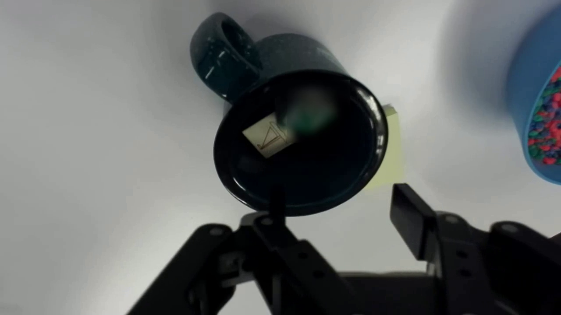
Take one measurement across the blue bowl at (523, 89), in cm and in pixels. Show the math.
Actual size: about 11.9 cm
Opposite edges: (533, 25), (533, 170)
Size in pixels = 170 - 25 = 145 px
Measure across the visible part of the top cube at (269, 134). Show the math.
Actual size: about 2.5 cm
Opposite edges: (255, 148), (279, 126)
Size in pixels = sqrt((279 - 255)^2 + (148 - 126)^2) = 33 px
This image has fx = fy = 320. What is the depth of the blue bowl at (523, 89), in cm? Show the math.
Depth = focal length * actual size / size in pixels = 320 * 11.9 / 145 = 26.3 cm
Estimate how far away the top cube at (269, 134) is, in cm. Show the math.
Depth = focal length * actual size / size in pixels = 320 * 2.5 / 33 = 24.2 cm
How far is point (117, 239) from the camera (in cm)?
35.4
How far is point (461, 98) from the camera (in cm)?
29.5
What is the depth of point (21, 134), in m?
0.265
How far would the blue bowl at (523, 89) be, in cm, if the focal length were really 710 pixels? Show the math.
Depth = focal length * actual size / size in pixels = 710 * 11.9 / 145 = 58.3 cm
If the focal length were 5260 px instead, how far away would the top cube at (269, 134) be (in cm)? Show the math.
Depth = focal length * actual size / size in pixels = 5260 * 2.5 / 33 = 398.5 cm
